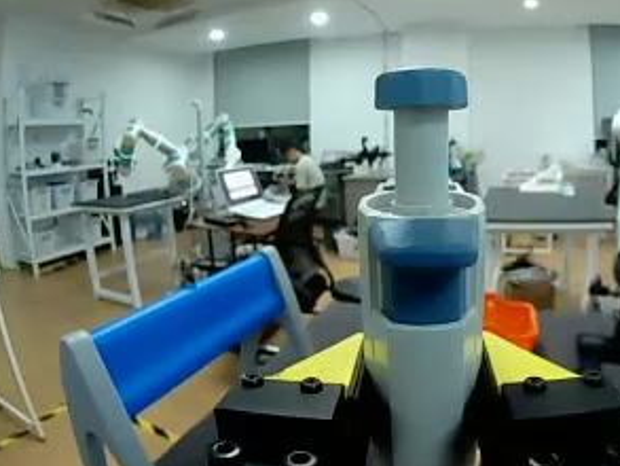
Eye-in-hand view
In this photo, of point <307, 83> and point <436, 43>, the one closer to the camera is point <436, 43>.
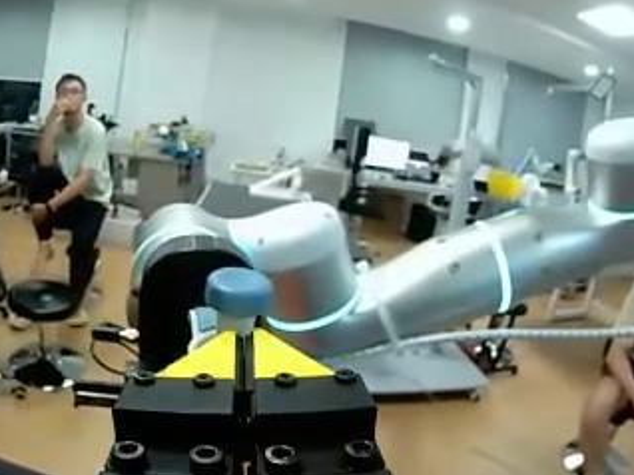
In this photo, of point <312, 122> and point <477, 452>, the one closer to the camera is point <477, 452>.
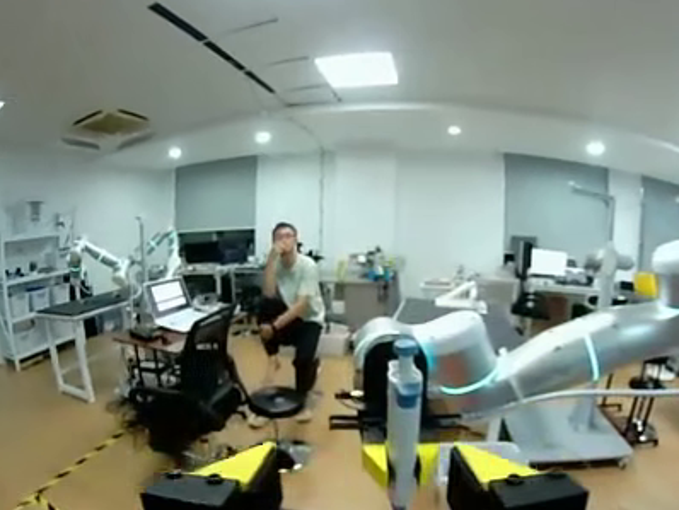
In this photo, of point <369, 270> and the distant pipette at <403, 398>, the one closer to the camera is the distant pipette at <403, 398>.
